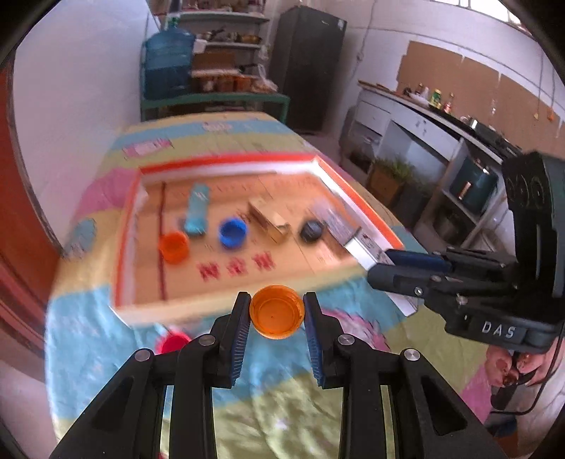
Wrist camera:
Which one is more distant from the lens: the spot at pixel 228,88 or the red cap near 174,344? The spot at pixel 228,88, I'd say.
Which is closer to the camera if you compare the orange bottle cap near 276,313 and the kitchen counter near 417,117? The orange bottle cap is nearer.
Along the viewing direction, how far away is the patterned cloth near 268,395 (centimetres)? I'd estimate 13.2 cm.
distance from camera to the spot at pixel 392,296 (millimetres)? It's 139 mm away.
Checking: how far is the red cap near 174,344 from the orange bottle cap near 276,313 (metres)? Just about 0.089 m.
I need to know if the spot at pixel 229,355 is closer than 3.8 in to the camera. Yes
